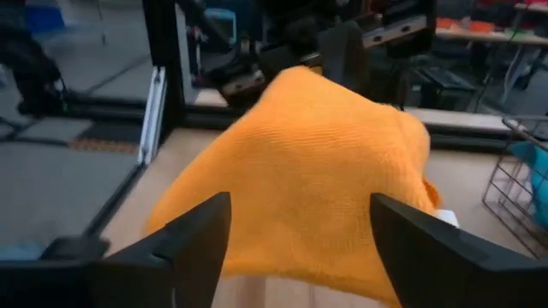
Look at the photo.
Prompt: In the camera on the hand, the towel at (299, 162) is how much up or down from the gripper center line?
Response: Up: 0.011 m.

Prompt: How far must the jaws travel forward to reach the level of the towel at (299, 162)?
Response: About 0.015 m.

